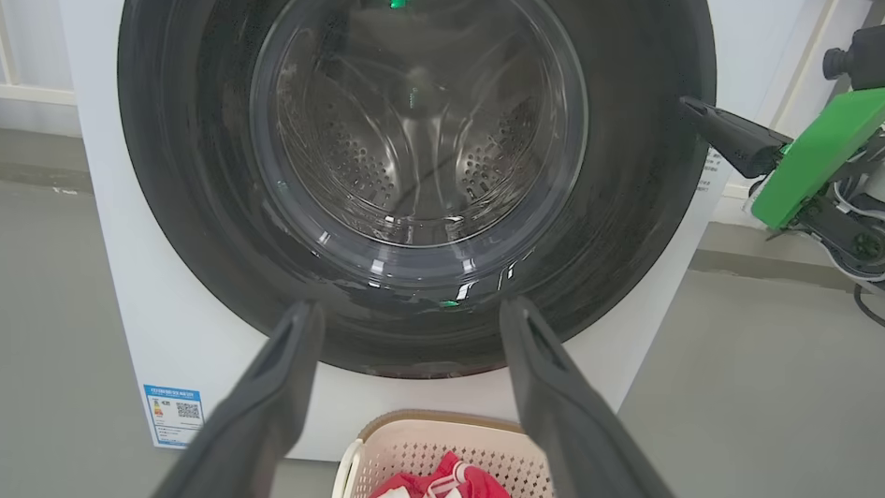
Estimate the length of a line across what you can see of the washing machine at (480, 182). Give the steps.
True size ≈ 59.5 cm
Edge pixels: (94, 182), (723, 182)
Apparent size = 723 - 94 = 629 px
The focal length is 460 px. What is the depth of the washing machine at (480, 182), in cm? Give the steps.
Depth = focal length × true size / apparent size = 460 × 59.5 / 629 = 43.5 cm
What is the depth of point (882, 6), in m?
1.251
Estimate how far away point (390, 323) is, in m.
0.475
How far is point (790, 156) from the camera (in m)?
0.248
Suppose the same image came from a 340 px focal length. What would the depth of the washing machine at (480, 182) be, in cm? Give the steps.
Depth = focal length × true size / apparent size = 340 × 59.5 / 629 = 32.2 cm
